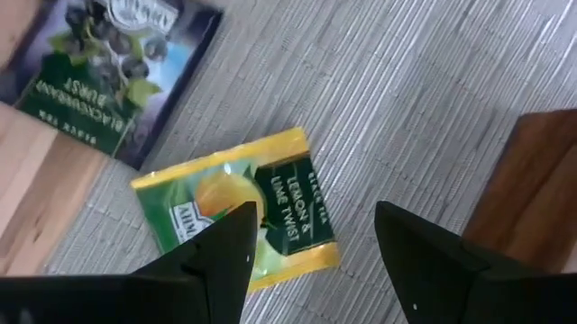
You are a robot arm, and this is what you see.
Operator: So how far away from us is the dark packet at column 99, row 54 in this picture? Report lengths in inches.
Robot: Depth: 5 inches.
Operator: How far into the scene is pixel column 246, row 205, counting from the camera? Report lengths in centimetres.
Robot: I'd estimate 10 centimetres.
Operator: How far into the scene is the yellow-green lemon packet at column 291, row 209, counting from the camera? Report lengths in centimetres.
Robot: It's roughly 13 centimetres from the lens.
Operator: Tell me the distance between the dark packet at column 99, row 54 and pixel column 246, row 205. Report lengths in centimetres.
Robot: It comes to 9 centimetres.
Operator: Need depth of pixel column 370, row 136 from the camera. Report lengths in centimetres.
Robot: The camera is 14 centimetres from pixel column 370, row 136.
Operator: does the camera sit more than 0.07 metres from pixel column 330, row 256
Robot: yes
